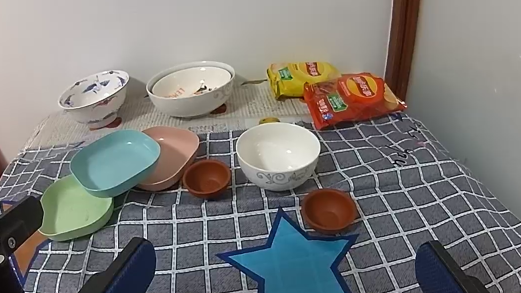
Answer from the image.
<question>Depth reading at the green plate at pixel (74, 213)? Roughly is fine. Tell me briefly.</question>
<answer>That's 40 cm.</answer>
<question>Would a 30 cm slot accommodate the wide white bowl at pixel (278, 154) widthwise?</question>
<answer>Yep</answer>
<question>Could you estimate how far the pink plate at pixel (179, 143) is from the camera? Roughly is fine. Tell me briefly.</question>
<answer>Roughly 52 cm.</answer>
